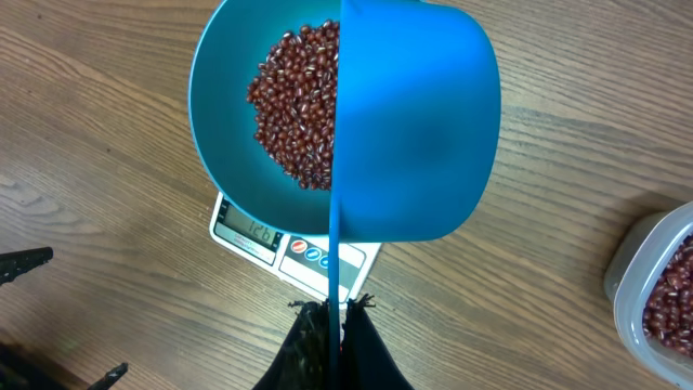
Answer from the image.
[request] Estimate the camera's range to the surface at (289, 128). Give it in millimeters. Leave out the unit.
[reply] 265
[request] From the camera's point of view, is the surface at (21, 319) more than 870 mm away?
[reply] no
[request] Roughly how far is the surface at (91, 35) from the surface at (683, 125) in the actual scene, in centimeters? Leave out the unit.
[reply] 53.3
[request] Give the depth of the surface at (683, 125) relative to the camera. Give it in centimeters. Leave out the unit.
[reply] 25.0
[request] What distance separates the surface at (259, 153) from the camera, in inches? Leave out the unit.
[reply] 10.7
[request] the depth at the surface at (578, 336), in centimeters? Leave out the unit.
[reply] 27.8
